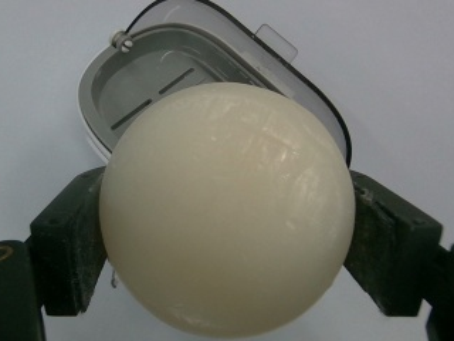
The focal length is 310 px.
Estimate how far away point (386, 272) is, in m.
0.072
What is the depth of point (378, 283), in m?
0.074
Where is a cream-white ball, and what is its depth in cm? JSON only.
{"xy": [229, 202], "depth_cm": 7.2}
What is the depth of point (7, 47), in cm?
21.0
